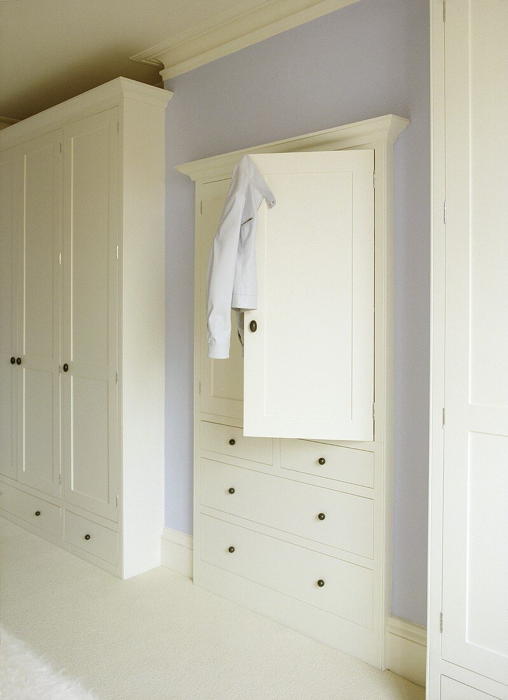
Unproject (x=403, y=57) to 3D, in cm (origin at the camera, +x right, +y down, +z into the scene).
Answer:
(56, -110, 232)

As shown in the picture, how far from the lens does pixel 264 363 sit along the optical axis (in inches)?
97.8

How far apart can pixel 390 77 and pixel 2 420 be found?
316 centimetres

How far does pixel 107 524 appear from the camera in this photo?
10.7 ft

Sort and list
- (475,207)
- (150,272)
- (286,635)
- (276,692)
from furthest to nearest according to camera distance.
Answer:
(150,272)
(286,635)
(276,692)
(475,207)

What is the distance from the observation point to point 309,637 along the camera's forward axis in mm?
2609

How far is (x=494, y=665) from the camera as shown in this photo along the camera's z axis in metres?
1.83

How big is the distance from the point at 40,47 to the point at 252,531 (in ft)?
8.56

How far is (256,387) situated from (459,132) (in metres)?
1.19

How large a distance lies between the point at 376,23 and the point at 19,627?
9.47 ft

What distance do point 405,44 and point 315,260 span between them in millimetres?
863

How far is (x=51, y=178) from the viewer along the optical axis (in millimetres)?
3602

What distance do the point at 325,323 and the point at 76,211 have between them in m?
1.75

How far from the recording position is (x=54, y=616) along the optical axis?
9.12ft

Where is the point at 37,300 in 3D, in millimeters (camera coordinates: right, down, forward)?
(-1316, -303, 3762)

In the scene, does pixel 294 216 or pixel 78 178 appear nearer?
pixel 294 216

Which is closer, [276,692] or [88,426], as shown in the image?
[276,692]

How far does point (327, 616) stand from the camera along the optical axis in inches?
101

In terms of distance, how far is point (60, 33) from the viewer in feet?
9.79

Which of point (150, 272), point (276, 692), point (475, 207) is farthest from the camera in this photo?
point (150, 272)

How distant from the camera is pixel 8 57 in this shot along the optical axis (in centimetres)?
327

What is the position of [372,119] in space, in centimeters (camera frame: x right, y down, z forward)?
(43, -84, 228)
